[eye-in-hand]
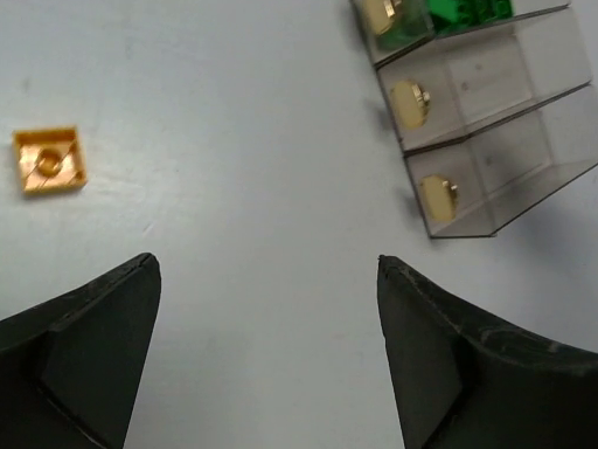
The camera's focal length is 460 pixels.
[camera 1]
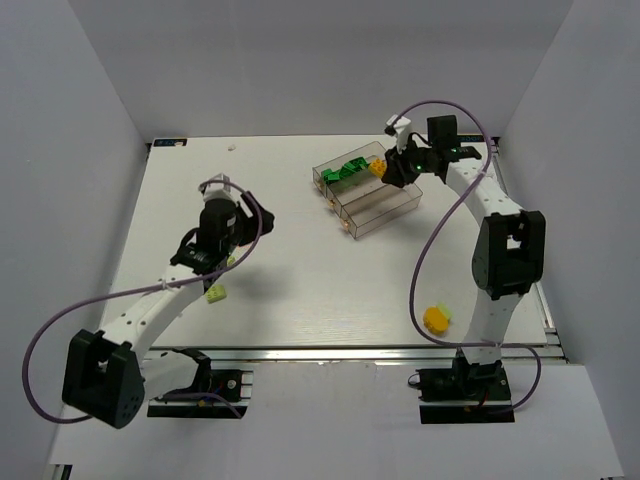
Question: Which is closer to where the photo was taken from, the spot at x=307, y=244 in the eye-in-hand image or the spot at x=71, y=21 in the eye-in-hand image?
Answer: the spot at x=71, y=21 in the eye-in-hand image

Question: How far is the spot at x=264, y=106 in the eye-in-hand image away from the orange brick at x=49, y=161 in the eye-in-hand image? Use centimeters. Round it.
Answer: 15 centimetres

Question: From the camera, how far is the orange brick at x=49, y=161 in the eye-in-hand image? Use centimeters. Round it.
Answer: 24 centimetres

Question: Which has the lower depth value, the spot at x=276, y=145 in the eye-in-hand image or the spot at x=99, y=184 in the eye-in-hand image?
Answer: the spot at x=99, y=184 in the eye-in-hand image

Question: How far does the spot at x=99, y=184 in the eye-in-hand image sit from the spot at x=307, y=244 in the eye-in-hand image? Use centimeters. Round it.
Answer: 15 centimetres

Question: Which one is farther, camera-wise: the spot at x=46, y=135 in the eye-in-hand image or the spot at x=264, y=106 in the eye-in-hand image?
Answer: the spot at x=264, y=106 in the eye-in-hand image

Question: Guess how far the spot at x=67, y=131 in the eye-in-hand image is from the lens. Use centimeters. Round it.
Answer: 24 centimetres

